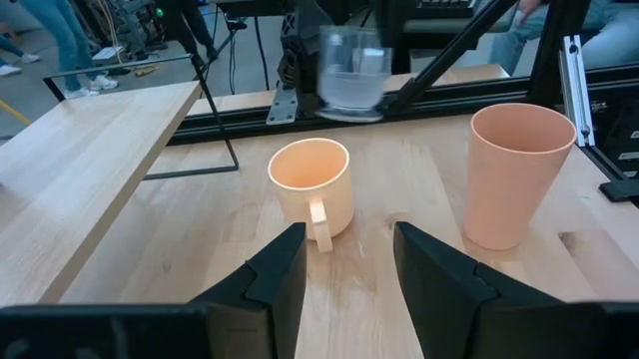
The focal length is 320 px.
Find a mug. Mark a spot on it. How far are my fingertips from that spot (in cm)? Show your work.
Where the fingertips would meet: at (352, 239), depth ≈ 11.0 cm
Mug: at (310, 166), depth ≈ 37.6 cm
Ahead = object depth - fingertip depth = 37.6 - 11.0 = 26.6 cm
Right of the fingertips ≈ -2.4 cm
Down from the fingertips ≈ -3.8 cm
Distance = √(ahead² + right² + down²) = √(26.6² + (-2.4)² + (-3.8)²) = 27.0 cm
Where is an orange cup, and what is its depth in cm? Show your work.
Position in the image: (524, 135)
Edges: (512, 247), (526, 103)
Size in pixels = √((526 - 512)² + (247 - 103)²) = 145 px
True size ≈ 13.9 cm
Depth = focal length · true size / size in pixels = 320 · 13.9 / 145 = 30.7 cm
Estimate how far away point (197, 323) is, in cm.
3.5
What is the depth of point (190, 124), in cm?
60.3
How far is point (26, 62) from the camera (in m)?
4.39
